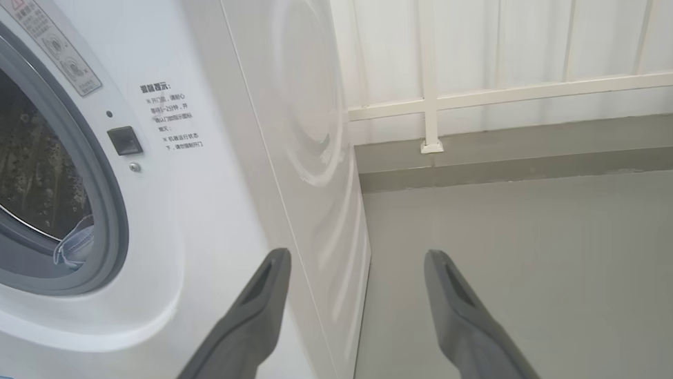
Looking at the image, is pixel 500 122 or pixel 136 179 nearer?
pixel 136 179

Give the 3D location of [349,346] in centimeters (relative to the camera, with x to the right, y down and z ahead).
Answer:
(1.9, 24.4, 50.9)

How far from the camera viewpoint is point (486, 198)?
879 millimetres

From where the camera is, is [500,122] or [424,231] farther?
[500,122]

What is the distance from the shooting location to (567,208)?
30.58 inches

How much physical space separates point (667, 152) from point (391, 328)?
0.841 m

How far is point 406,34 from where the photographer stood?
92.3cm

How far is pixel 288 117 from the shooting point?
0.338m

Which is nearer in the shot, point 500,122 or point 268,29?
point 268,29

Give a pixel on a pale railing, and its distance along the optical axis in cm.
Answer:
[527, 90], 89.4 cm

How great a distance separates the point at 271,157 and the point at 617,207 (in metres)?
0.835

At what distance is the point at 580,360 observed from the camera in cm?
47.2

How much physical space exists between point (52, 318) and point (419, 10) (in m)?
0.973

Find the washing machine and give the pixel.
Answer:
(217,198)

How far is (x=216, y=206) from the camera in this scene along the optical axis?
260mm

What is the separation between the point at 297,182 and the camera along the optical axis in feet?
1.128

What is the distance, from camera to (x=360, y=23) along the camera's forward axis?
93.3 cm

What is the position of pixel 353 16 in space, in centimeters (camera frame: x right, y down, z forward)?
(4.5, -46.3, 91.7)

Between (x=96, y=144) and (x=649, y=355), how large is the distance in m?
0.729
